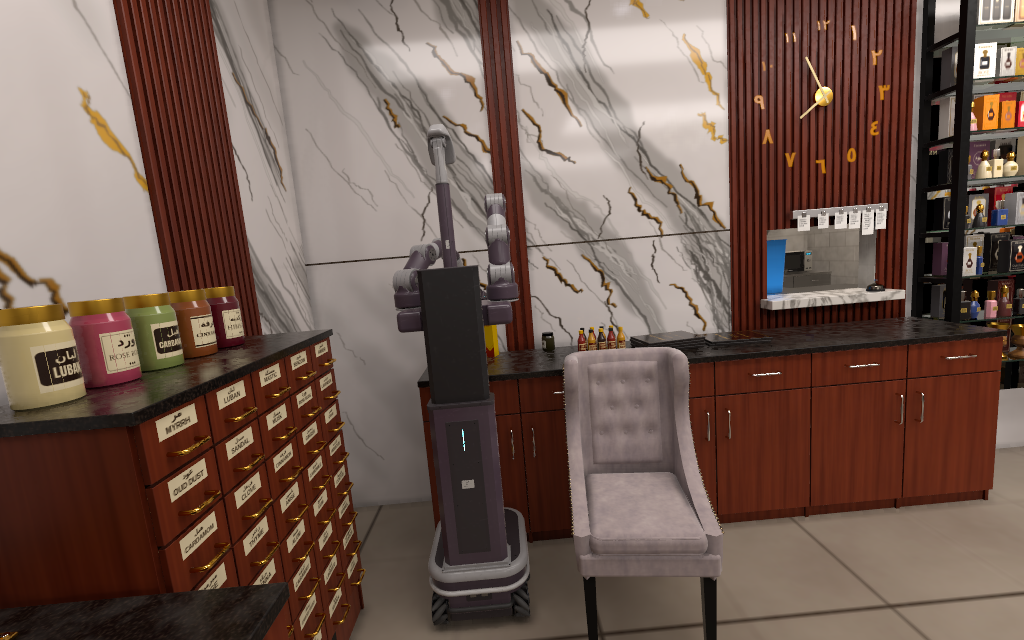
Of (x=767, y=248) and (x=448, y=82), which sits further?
(x=767, y=248)

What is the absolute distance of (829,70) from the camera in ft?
8.002

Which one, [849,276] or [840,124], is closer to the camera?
[840,124]

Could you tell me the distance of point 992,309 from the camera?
2448mm

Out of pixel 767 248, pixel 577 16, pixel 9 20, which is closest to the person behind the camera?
pixel 9 20

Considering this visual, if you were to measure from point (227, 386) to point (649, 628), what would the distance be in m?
1.675

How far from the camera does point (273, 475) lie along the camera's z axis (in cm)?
126.1

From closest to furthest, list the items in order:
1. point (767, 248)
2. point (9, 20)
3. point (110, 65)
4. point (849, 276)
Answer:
1. point (9, 20)
2. point (110, 65)
3. point (767, 248)
4. point (849, 276)

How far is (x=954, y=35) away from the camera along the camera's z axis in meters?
2.278

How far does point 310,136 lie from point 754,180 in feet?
8.045

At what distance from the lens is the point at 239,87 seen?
78.79 inches

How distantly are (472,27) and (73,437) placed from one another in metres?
2.426

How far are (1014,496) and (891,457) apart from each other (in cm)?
73.7

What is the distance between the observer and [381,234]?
2.511 meters

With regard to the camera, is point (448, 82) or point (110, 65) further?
point (448, 82)

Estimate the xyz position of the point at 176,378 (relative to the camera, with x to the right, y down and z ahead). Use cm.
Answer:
(-79.4, 13.9, 106.5)

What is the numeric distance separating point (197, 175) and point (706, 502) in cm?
216.1

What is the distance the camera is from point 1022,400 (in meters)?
2.750

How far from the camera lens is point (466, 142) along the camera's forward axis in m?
2.457

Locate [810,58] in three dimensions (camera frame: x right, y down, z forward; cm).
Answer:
(161.4, -141.4, 243.3)

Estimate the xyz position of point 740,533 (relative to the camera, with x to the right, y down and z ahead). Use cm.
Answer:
(111.2, 103.9, 218.9)

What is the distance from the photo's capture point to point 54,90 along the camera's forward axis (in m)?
1.140

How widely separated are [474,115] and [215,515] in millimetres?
2157
